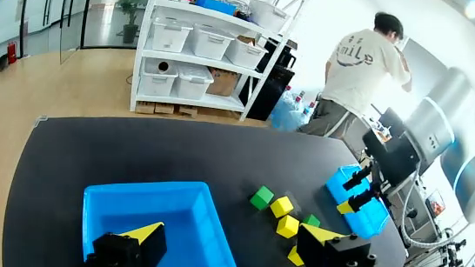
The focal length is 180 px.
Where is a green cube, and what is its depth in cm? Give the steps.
Pixel: (262, 198)
Opposite edges: (254, 206), (270, 190)
Span in pixels = √((270 - 254)² + (206 - 190)²) = 23 px
True span ≈ 4.2 cm
Distance = focal length · true span / span in pixels = 180 · 4.2 / 23 = 32.9 cm
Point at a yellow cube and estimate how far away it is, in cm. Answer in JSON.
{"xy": [287, 229], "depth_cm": 30.8}
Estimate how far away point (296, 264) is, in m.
0.29
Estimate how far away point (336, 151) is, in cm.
70.9
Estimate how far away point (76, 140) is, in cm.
26.8
